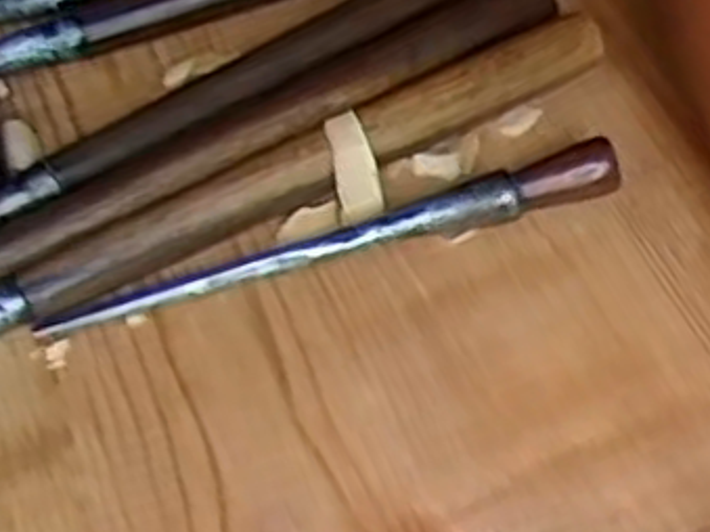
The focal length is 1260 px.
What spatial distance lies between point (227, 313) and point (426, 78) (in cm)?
8.1

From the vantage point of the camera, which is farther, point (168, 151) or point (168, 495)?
point (168, 151)

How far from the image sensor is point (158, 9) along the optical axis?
1.178 ft

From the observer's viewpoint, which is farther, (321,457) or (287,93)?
(287,93)

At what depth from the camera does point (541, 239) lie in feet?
1.02

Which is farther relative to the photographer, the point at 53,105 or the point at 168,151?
the point at 53,105

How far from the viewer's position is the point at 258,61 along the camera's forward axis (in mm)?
337

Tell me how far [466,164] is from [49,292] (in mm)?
110

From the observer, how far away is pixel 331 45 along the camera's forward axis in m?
0.34

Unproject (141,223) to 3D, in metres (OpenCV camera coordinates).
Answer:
(-0.052, -0.011, 0.307)

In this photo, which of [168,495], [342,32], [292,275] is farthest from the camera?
[342,32]

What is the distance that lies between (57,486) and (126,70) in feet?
0.44

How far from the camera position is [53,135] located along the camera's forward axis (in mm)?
352

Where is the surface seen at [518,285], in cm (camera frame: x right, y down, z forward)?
(3.9, 0.5, 30.4)

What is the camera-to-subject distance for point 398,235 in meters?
0.31

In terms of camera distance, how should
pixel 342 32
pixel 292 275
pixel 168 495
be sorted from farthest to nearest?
pixel 342 32 > pixel 292 275 > pixel 168 495

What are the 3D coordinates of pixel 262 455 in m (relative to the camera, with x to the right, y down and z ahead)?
(-0.021, 0.043, 0.284)

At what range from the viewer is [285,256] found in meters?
0.31

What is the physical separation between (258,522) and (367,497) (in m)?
0.02

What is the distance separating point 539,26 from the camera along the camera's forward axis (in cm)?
33.6

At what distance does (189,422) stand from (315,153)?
0.241ft

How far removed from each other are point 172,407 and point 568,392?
9.1 centimetres

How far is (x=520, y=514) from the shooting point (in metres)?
0.27
